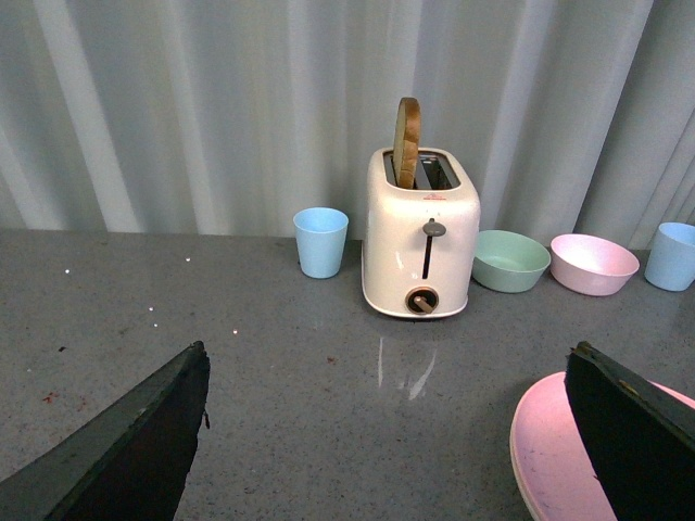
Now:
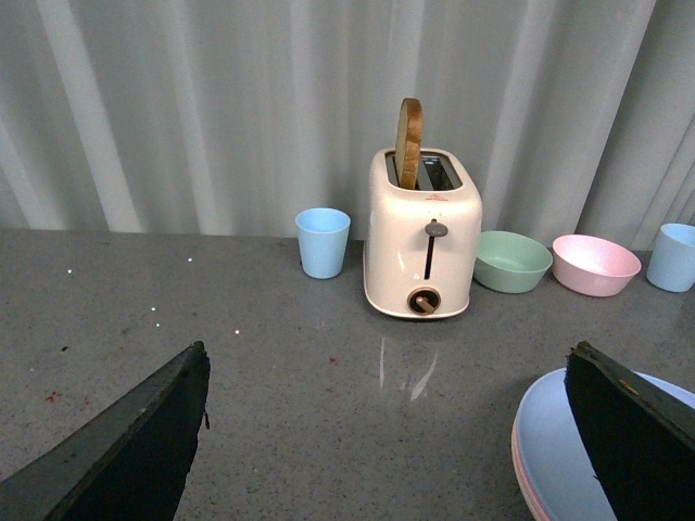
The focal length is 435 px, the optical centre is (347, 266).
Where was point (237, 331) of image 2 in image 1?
[235, 331]
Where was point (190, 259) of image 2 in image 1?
[188, 259]
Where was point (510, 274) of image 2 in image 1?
[509, 273]
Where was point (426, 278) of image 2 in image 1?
[424, 277]
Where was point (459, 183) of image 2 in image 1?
[457, 183]
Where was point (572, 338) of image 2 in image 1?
[570, 337]
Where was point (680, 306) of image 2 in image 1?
[678, 305]
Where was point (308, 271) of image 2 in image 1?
[307, 271]
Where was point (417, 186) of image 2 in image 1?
[415, 185]
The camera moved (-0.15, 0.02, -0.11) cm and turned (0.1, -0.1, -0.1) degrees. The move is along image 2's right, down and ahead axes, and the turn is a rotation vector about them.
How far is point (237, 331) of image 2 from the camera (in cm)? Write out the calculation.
In image 1: (235, 331)
Lens distortion: small
With the camera's turn undone = (235, 331) rotated by (-0.1, 0.1, 0.1) degrees = (236, 332)
Parallax in x = 236 - 237 = -1 px, too small to triangulate
Depth: about 54.0 cm
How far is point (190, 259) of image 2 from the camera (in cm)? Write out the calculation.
In image 1: (188, 259)
Lens distortion: small
With the camera's turn undone = (188, 259) rotated by (-0.1, 0.1, 0.1) degrees = (189, 259)
Parallax in x = 189 - 190 = -1 px, too small to triangulate
Depth: about 68.2 cm
